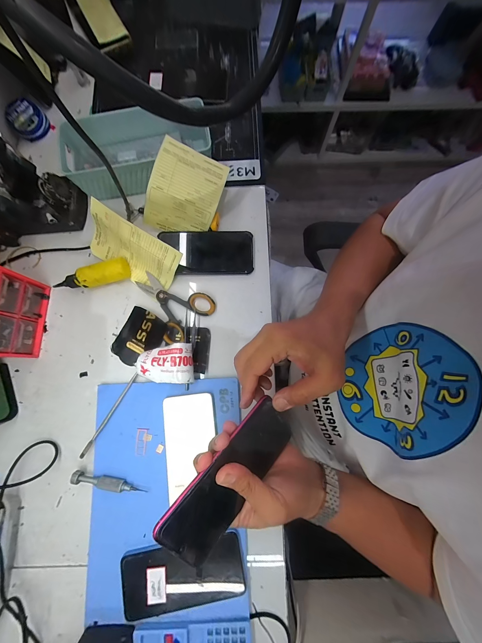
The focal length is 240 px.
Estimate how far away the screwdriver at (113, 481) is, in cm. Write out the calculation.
Opposite edges: (71, 476), (147, 491)
Actual span across the view ≈ 11.3 cm
Apparent span = √((147 - 71)² + (491 - 476)²) = 77 px
Depth = focal length · actual span / apparent span = 240 · 11.3 / 77 = 35.2 cm
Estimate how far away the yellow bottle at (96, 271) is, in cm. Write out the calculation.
Opposite edges: (53, 287), (130, 269)
Actual span across the view ≈ 13.3 cm
Apparent span = √((130 - 53)² + (287 - 269)²) = 79 px
Depth = focal length · actual span / apparent span = 240 · 13.3 / 79 = 40.4 cm
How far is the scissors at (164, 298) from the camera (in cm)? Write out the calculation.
Opposite edges: (136, 282), (185, 333)
Actual span across the view ≈ 12.0 cm
Apparent span = √((185 - 136)² + (333 - 282)²) = 71 px
Depth = focal length · actual span / apparent span = 240 · 12.0 / 71 = 40.6 cm
